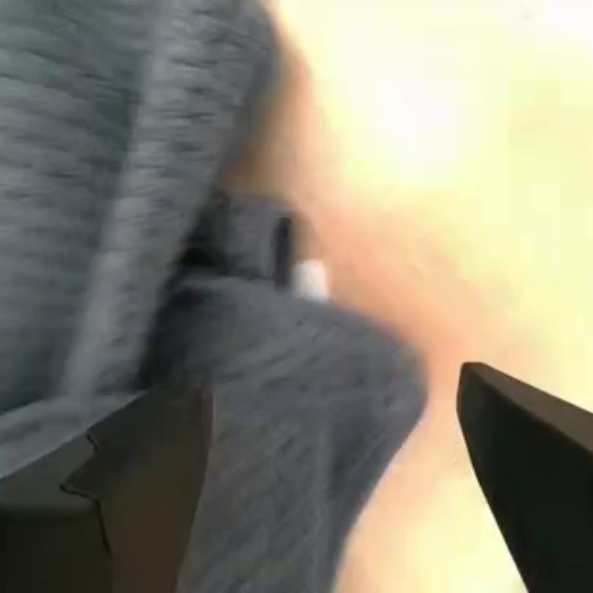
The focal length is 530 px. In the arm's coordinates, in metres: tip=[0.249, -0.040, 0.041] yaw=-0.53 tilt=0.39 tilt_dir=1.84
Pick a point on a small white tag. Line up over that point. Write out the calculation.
Small white tag: pixel (310, 280)
Where the gripper would land: (374, 352)
Error right in the image: about -0.019 m
Error up in the image: about 0.019 m
Image right, in the arm's axes = (cos(yaw), sin(yaw)) = (cos(-0.53), sin(-0.53)) = (0.863, -0.506)
Image up, in the arm's axes = (-sin(yaw), cos(yaw)) = (0.506, 0.863)
Move = error right * image right + error up * image up = -0.019 * (0.863, -0.506) + 0.019 * (0.506, 0.863) = (-0.007, 0.026) m
Target = tip + move = (0.249, -0.040) + (-0.007, 0.026) = (0.242, -0.014) m
Length of the move = sqrt((-0.007)^2 + 0.026^2) = 0.027 m
Lined up already (within 0.02 m)? 0.027 >= 0.02, so no
